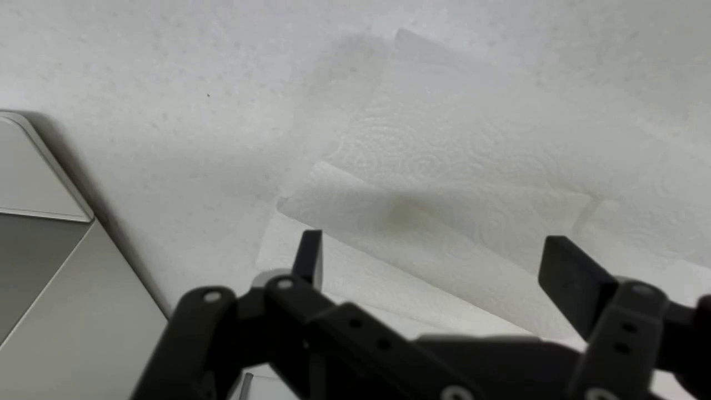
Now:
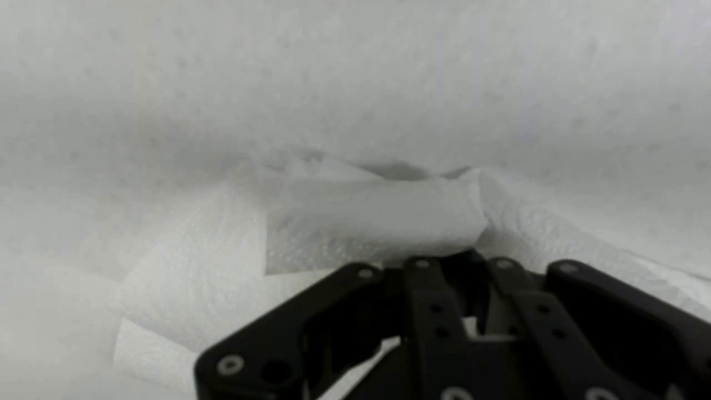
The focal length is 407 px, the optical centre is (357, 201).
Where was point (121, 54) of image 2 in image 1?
[451, 55]
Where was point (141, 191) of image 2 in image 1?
[451, 144]
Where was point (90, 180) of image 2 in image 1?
[416, 146]
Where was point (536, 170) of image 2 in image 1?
out of view
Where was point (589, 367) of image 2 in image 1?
on the gripper
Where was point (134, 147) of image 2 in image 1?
[450, 114]
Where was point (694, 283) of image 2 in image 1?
out of view
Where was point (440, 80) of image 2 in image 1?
out of view
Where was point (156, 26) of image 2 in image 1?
[477, 28]
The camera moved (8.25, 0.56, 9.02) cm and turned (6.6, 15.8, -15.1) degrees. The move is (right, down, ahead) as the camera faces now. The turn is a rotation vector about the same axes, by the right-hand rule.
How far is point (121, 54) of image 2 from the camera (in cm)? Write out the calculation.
In image 1: (451, 55)
Lens distortion: small
Corrected for the turn = (451, 55) rotated by (-6.6, -15.8, 15.1) degrees = (364, 123)
Disparity in x = 364 − 121 = 243 px
Pixels from centre = 364 − 357 = 7 px
Depth = (focal length × move right − pixels from centre × move ahead) ÷ disparity = (407 × 8.25 − 7 × 9.02) ÷ 243 = (3357.75 − 63.14) ÷ 243 = 3294.61 ÷ 243 = 13.6 cm
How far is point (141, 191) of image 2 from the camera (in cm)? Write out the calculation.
In image 1: (451, 144)
Lens distortion: small
Corrected for the turn = (451, 144) rotated by (-6.6, -15.8, 15.1) degrees = (343, 203)
Disparity in x = 343 − 141 = 202 px
Pixels from centre = 343 − 357 = -14 px
Depth = (focal length × move right − pixels from centre × move ahead) ÷ disparity = (407 × 8.25 − (-14) × 9.02) ÷ 202 = (3357.75 − (-126.28)) ÷ 202 = 3484.03 ÷ 202 = 17.2 cm
